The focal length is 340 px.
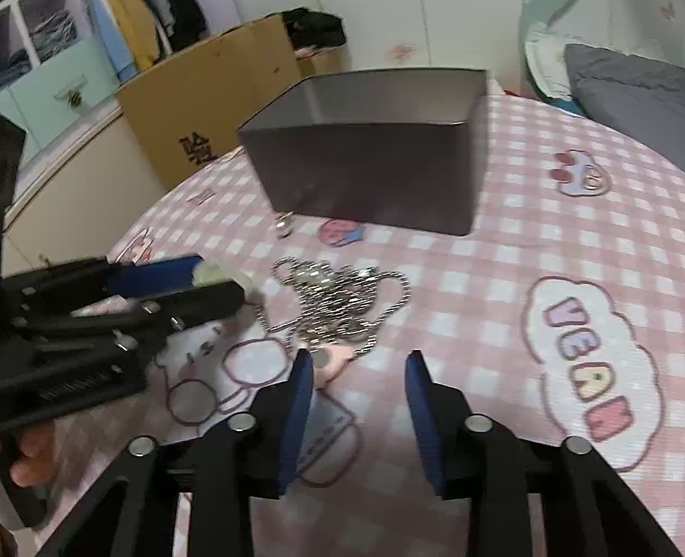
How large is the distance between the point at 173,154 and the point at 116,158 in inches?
7.13

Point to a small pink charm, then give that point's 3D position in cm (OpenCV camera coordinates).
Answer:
(334, 357), at (-0.4, 3.5, 14.9)

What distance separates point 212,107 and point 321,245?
2.375 ft

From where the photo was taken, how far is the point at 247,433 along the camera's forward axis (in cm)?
7.2

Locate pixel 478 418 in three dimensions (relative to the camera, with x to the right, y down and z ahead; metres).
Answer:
(0.034, 0.035, 0.076)

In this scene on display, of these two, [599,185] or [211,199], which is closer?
[599,185]

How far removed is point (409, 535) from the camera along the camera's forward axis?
0.303 feet

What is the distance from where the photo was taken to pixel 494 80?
43.74 inches

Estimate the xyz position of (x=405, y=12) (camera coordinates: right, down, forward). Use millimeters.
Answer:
(226, -1007, 985)

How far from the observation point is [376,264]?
0.180m

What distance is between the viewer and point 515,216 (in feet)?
0.580

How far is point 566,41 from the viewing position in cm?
82.0

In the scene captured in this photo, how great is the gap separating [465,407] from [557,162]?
0.206 m

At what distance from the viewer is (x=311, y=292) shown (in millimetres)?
173

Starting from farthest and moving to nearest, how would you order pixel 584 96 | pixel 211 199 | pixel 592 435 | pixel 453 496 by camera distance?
pixel 584 96 → pixel 211 199 → pixel 592 435 → pixel 453 496

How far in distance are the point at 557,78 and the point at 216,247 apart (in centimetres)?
118.9

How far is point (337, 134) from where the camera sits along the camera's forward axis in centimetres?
16.1

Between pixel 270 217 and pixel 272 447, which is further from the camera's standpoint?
pixel 270 217
